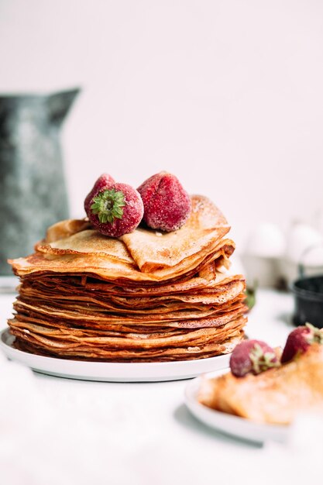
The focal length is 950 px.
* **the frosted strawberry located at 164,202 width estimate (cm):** 3.6
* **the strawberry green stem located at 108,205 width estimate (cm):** 2.7
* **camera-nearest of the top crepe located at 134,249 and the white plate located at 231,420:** white plate
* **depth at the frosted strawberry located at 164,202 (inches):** 29.1
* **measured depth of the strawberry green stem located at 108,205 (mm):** 723
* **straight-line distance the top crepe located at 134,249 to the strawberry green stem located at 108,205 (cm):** 4.2
